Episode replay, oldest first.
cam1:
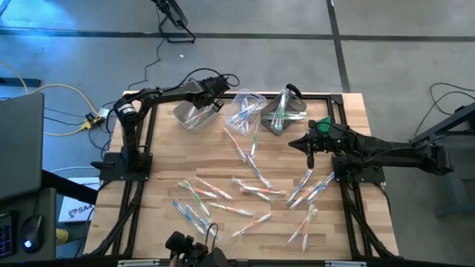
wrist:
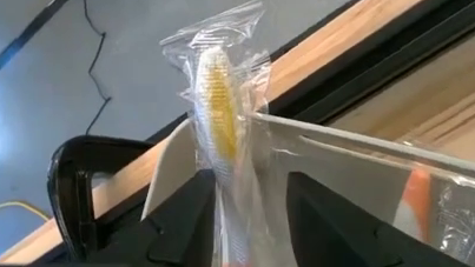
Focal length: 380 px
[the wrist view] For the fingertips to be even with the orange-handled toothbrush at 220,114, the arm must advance 0.7 centimeters.
